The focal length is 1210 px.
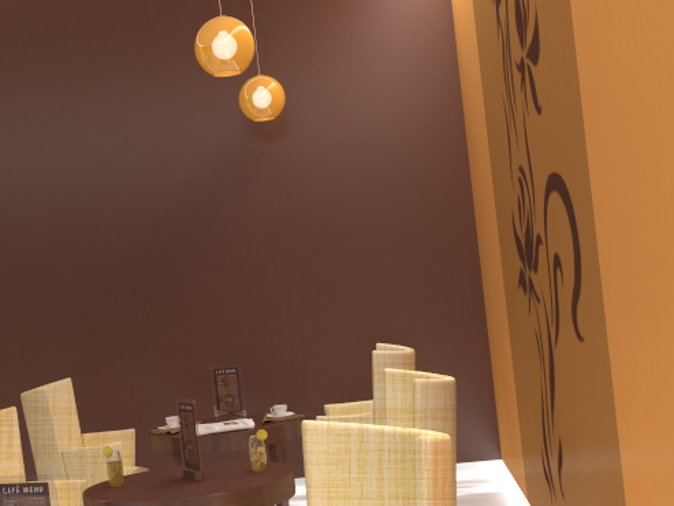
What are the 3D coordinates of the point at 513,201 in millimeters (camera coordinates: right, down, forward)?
(831, -242, 5850)

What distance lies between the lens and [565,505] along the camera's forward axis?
512cm

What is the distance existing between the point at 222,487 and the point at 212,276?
12.3 ft

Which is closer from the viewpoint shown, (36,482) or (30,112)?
(36,482)

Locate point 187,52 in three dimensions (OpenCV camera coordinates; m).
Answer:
(-1.03, -1.38, 8.34)

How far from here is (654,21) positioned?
2.69 metres

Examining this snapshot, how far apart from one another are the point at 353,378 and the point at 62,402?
2.14 metres

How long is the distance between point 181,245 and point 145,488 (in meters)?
3.64

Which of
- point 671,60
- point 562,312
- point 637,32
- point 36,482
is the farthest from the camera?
point 562,312

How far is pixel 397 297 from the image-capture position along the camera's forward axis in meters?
8.32

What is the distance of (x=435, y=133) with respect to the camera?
833cm

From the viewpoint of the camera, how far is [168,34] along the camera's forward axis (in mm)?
8333

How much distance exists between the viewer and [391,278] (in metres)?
8.32

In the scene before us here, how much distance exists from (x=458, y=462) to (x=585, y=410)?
4.11 metres

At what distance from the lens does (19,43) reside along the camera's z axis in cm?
822

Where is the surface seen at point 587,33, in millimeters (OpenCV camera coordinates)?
(698, -615, 3489)

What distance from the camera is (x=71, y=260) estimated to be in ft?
27.0

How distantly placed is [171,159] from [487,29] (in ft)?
9.45

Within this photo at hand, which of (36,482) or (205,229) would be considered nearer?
(36,482)

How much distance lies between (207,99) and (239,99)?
0.66 m

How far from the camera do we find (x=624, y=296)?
3359mm

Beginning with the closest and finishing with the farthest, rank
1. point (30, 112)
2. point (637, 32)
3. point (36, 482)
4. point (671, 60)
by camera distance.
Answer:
1. point (671, 60)
2. point (637, 32)
3. point (36, 482)
4. point (30, 112)

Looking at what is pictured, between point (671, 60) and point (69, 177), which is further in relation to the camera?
point (69, 177)
